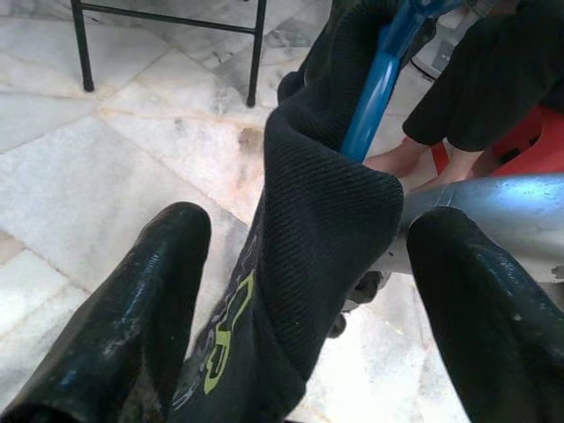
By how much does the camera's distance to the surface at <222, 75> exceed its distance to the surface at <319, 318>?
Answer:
91 cm
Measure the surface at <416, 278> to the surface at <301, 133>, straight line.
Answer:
5 cm
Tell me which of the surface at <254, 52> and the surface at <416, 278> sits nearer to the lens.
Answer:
the surface at <416, 278>
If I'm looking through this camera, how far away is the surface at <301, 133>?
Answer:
8 cm
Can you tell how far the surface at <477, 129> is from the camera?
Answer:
69 cm
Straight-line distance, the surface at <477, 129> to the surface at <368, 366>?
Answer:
54 cm
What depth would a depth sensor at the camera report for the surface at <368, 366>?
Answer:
77 cm
